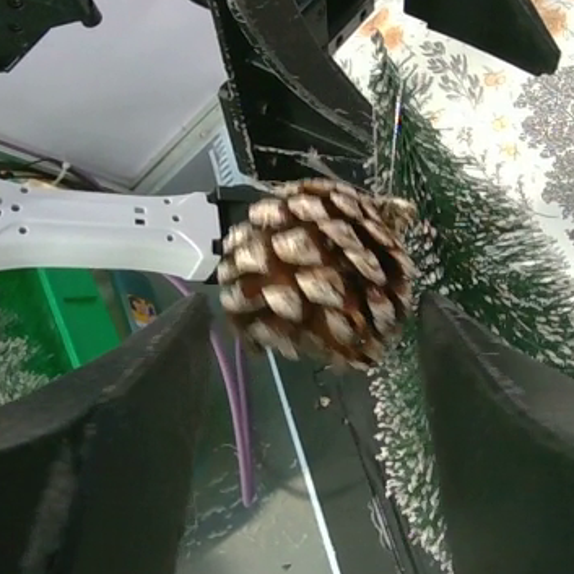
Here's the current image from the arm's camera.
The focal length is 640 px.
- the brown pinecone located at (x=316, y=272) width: 4.5 centimetres.
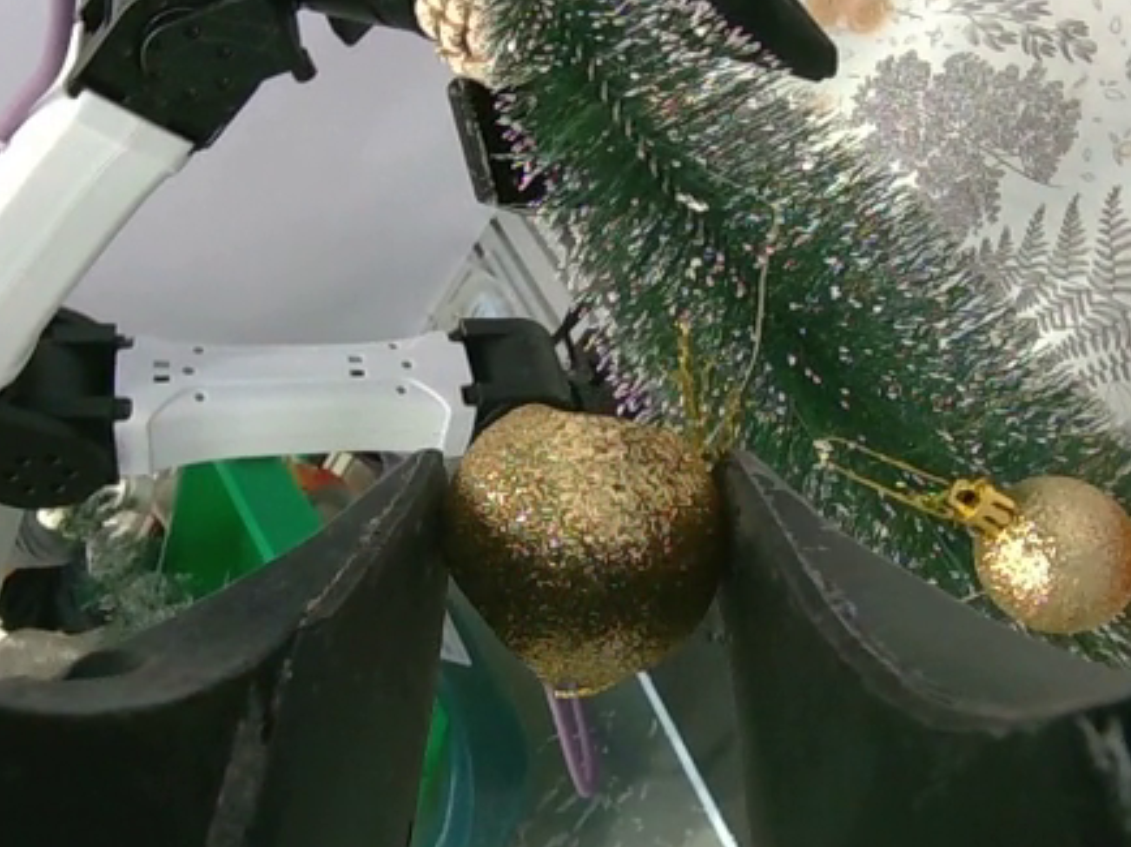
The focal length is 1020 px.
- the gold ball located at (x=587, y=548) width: 3.6 centimetres.
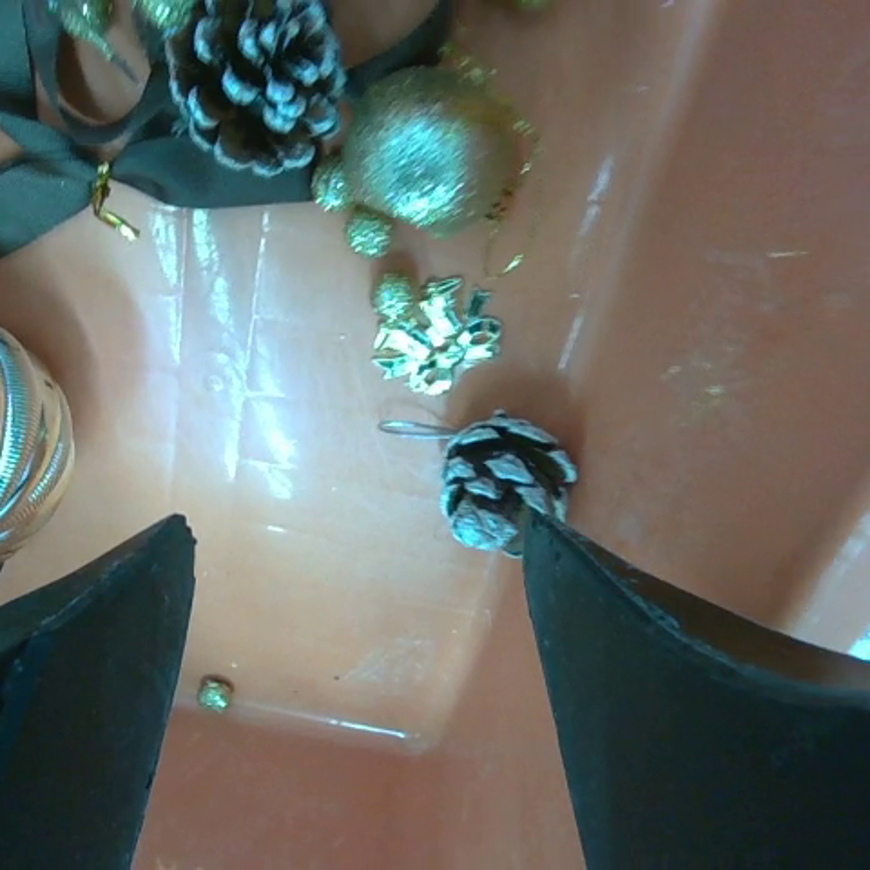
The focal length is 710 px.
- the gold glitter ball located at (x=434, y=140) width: 4.0 centimetres.
